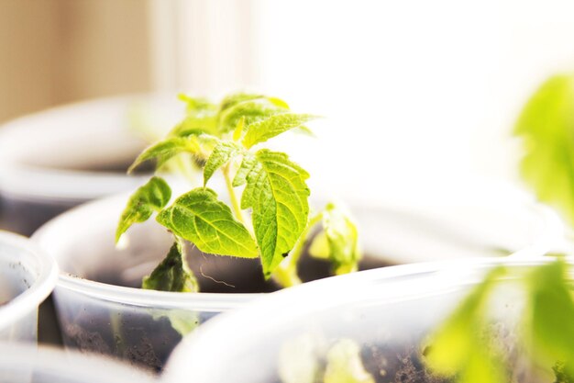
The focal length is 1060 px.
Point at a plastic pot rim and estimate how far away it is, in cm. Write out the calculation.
Location: (226, 299)
Opposite edges: (60, 277), (559, 237)
Span in pixels = sqrt((559 - 60)**2 + (277 - 237)**2) = 501 px
Physical span ~ 9.9 cm
Depth = focal length * physical span / span in pixels = 1060 * 9.9 / 501 = 20.9 cm
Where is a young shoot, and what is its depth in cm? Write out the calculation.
Location: (248, 194)
Opposite edges: (145, 150), (359, 254)
Span in pixels = sqrt((359 - 145)**2 + (254 - 150)**2) = 238 px
Physical span ~ 4.9 cm
Depth = focal length * physical span / span in pixels = 1060 * 4.9 / 238 = 21.8 cm
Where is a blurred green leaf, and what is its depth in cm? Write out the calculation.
Location: (468, 340)
Opposite edges: (458, 381), (491, 270)
Span in pixels = sqrt((491 - 458)**2 + (381 - 270)**2) = 116 px
Physical span ~ 2.1 cm
Depth = focal length * physical span / span in pixels = 1060 * 2.1 / 116 = 19.2 cm
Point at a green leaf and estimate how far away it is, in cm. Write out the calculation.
Location: (274, 203)
Opposite edges: (268, 150), (270, 275)
Span in pixels = sqrt((270 - 268)**2 + (275 - 150)**2) = 125 px
Physical span ~ 2.5 cm
Depth = focal length * physical span / span in pixels = 1060 * 2.5 / 125 = 21.2 cm
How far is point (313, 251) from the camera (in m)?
0.25
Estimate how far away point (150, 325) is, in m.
0.21
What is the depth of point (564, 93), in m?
0.18
